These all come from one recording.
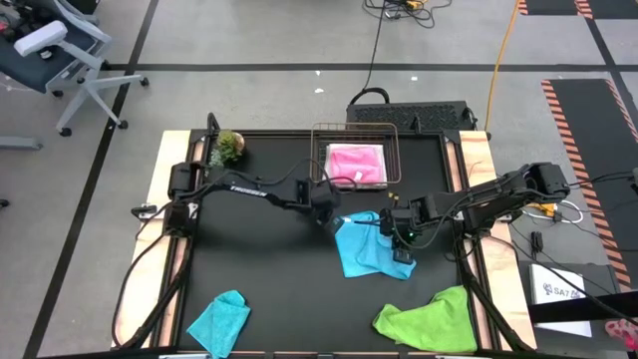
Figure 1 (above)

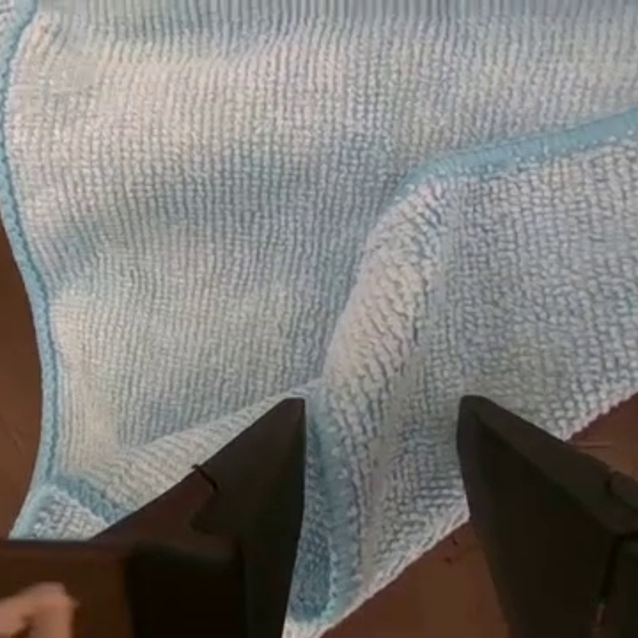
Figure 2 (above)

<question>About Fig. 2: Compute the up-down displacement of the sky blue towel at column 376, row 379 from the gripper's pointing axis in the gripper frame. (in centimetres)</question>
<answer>up 0.6 cm</answer>
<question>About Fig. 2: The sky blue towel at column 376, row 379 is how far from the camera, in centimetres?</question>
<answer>~11.2 cm</answer>
